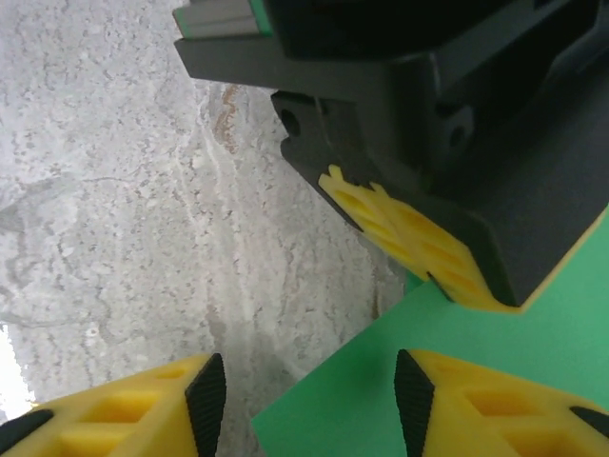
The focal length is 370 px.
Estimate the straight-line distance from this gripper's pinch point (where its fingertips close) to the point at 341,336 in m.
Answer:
0.038

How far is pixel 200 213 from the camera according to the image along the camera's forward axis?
5.22 inches

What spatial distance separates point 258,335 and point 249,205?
4.7cm

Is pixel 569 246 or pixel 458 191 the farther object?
pixel 569 246

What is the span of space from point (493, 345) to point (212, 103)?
13.7cm

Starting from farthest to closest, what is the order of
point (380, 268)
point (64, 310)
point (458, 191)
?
point (380, 268) > point (64, 310) > point (458, 191)

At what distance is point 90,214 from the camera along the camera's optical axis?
0.409 ft

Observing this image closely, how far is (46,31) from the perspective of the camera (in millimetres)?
142

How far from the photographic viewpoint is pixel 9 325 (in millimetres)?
110

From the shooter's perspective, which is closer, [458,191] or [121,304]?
[458,191]

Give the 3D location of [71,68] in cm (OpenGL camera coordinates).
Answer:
(-8.9, 6.1, -13.9)

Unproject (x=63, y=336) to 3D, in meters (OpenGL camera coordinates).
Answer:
(-0.074, -0.033, -0.112)

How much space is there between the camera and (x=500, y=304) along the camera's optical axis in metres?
0.077

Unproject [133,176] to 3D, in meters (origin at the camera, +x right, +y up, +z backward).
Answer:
(-0.061, 0.019, -0.132)

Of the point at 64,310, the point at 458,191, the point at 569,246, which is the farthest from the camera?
the point at 64,310

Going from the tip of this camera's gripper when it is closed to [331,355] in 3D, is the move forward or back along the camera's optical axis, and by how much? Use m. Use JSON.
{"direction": "forward", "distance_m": 0.025}

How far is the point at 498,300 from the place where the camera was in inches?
2.98

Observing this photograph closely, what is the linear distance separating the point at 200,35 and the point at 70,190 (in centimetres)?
8.2

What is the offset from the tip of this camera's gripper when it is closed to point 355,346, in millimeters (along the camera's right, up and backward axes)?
(15, -2, -25)

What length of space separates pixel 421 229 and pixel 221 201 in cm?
8.5

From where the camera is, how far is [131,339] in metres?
0.116

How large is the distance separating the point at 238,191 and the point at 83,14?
0.318ft

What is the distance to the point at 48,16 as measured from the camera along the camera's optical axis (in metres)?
0.144

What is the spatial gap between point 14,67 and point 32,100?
1.6 centimetres

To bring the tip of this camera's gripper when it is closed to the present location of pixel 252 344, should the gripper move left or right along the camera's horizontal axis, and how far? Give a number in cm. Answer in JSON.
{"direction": "left", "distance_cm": 1.9}

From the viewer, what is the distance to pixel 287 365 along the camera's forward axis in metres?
0.123
